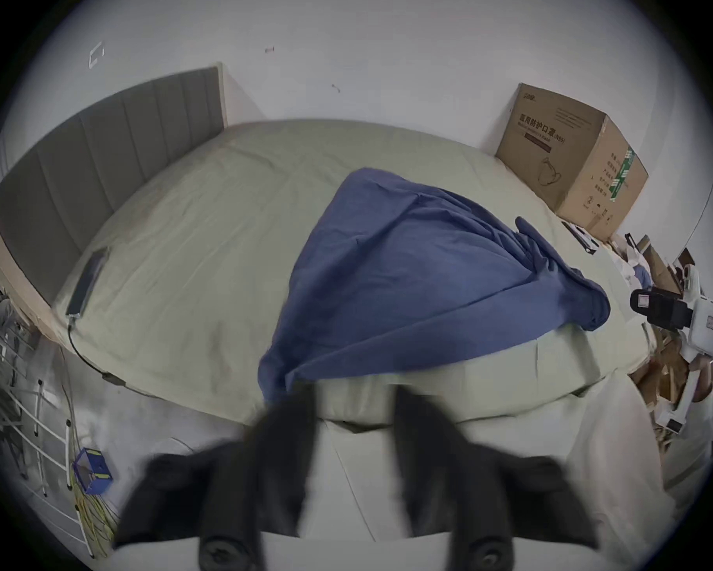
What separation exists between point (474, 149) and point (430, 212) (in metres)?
0.945

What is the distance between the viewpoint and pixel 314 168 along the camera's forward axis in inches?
18.70

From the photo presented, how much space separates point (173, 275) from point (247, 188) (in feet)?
0.804

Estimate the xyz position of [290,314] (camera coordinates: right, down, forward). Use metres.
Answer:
(-0.068, 0.030, 0.221)

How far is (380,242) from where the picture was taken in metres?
0.317

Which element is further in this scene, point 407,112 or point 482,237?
point 407,112

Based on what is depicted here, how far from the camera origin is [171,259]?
0.271 metres

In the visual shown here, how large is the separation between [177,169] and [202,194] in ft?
1.006

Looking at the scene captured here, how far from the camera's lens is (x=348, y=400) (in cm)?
19.1

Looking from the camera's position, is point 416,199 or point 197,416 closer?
point 197,416

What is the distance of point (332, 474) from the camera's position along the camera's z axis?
0.148m

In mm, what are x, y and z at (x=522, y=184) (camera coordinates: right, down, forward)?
(708, -438, 717)

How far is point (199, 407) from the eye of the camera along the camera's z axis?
0.162 meters

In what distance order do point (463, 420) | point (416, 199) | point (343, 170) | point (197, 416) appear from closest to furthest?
point (197, 416) < point (463, 420) < point (416, 199) < point (343, 170)

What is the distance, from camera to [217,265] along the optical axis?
0.273 meters

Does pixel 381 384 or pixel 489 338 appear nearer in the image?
pixel 381 384

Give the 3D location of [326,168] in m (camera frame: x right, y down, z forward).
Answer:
(-0.071, -0.276, 0.479)

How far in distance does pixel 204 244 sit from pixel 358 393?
0.312 meters

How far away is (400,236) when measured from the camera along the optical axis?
0.330 meters

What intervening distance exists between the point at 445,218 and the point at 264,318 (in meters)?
0.337

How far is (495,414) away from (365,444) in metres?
0.150

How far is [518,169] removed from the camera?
811mm

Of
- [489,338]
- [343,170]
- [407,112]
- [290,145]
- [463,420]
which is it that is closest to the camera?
[463,420]
